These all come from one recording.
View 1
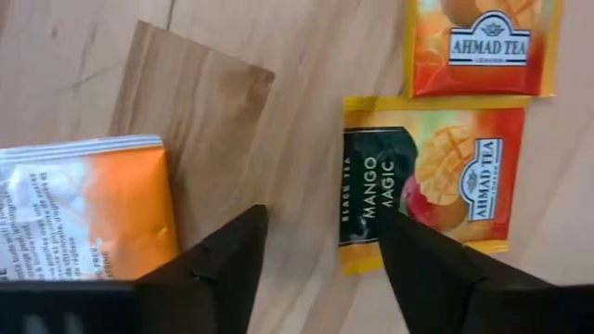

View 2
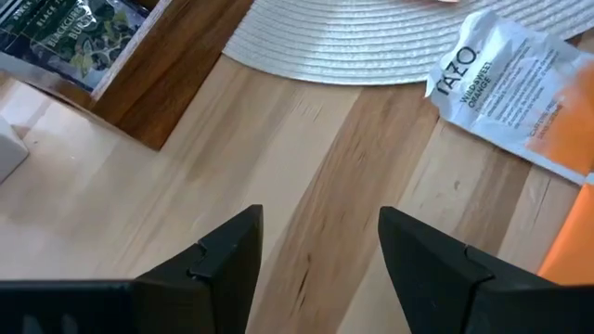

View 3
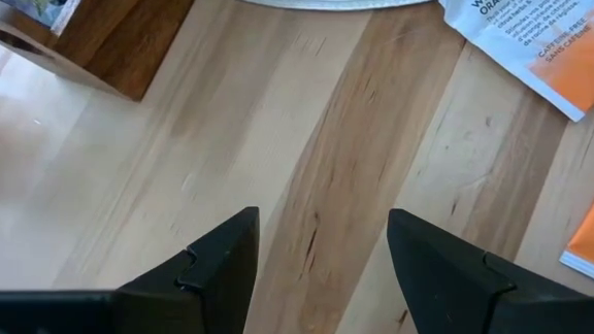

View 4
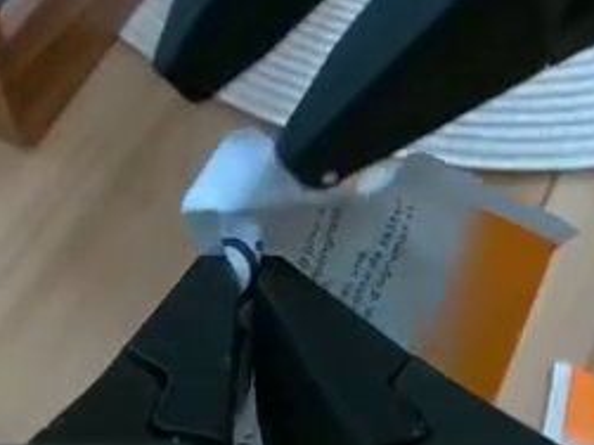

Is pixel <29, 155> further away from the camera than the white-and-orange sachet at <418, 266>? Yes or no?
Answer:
Yes
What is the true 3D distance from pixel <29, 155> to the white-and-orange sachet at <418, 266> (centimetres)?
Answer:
15.5
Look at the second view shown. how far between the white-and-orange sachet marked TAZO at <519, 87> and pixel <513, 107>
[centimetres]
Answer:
1.2
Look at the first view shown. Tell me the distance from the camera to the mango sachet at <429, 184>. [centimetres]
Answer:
11.6
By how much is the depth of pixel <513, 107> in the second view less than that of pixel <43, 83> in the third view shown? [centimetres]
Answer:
6.9
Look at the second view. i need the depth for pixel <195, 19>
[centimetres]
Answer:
18.2
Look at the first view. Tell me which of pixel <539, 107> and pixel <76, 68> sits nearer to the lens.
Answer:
pixel <76, 68>
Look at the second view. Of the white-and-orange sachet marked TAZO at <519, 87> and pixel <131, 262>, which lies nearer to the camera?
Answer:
white-and-orange sachet marked TAZO at <519, 87>
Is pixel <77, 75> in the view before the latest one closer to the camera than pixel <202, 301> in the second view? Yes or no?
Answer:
No
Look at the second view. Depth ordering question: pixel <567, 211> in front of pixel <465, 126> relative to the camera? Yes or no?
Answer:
Yes
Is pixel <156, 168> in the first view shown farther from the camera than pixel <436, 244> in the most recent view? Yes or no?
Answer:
No
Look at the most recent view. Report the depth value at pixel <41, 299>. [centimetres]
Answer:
21.5
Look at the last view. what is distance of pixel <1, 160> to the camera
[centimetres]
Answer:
23.2
